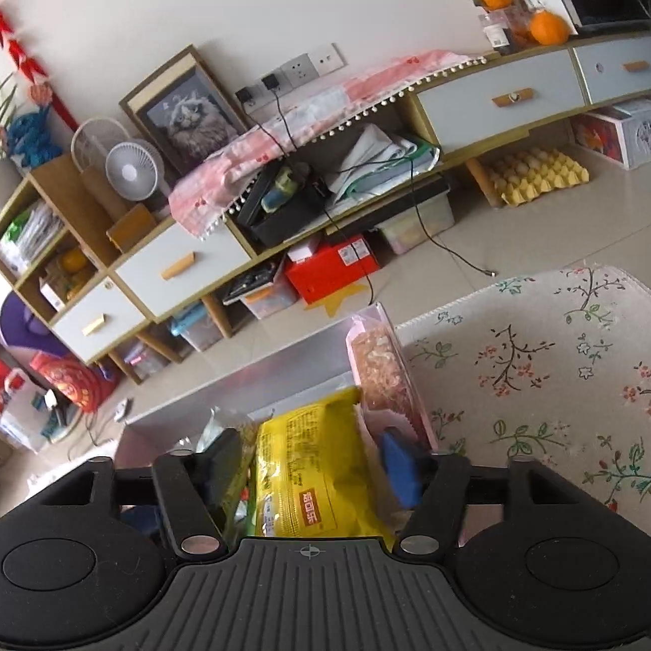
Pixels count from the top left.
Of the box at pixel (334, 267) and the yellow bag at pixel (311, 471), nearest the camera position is the yellow bag.
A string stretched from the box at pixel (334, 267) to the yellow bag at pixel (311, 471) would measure 84.3 cm.
